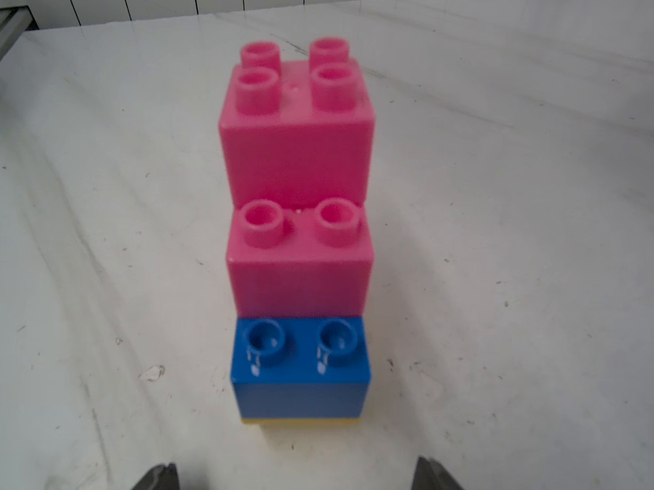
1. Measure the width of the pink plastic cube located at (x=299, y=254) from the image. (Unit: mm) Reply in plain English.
Something like 31 mm.
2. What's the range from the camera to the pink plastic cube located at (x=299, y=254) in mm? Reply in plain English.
Roughly 76 mm from the viewpoint.
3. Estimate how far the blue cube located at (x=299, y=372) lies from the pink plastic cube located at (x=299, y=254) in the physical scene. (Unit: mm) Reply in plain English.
Somewhere around 25 mm.
